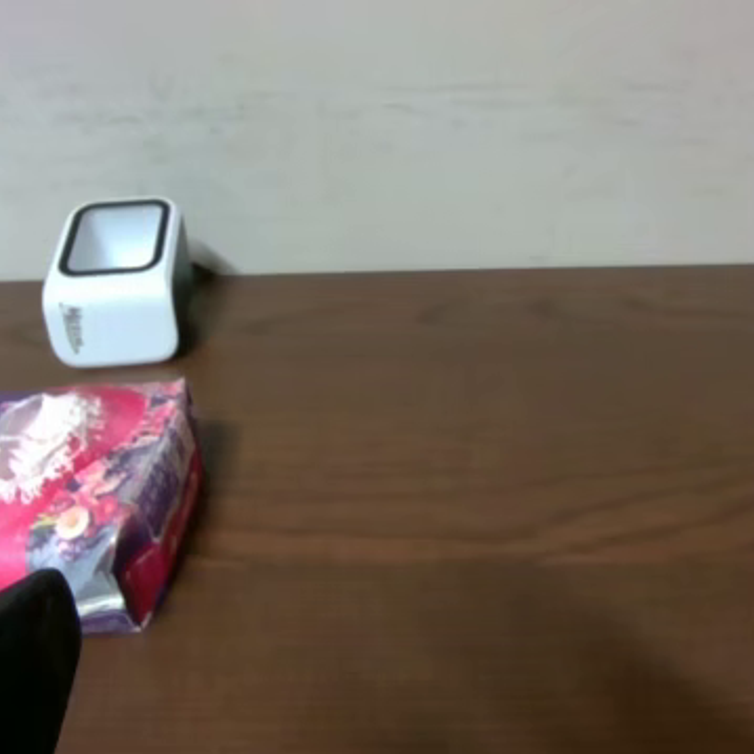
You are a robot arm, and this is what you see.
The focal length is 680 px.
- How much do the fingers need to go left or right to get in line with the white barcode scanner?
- left 0.197 m
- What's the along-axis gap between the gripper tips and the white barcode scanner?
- 0.377 m
